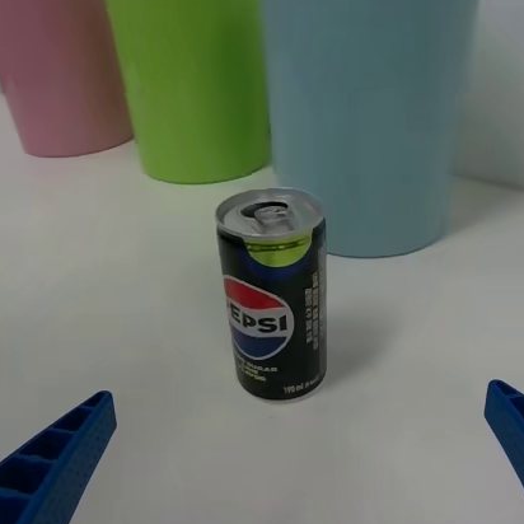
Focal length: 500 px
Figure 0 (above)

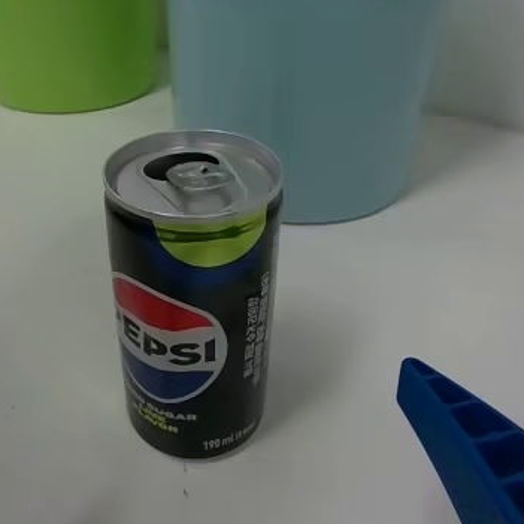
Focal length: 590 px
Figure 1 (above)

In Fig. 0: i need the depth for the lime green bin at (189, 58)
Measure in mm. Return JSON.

{"value_mm": 465}

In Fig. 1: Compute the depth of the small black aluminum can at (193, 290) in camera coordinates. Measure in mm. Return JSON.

{"value_mm": 163}

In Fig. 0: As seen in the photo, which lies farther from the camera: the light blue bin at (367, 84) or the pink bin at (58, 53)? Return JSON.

{"value": "pink bin"}

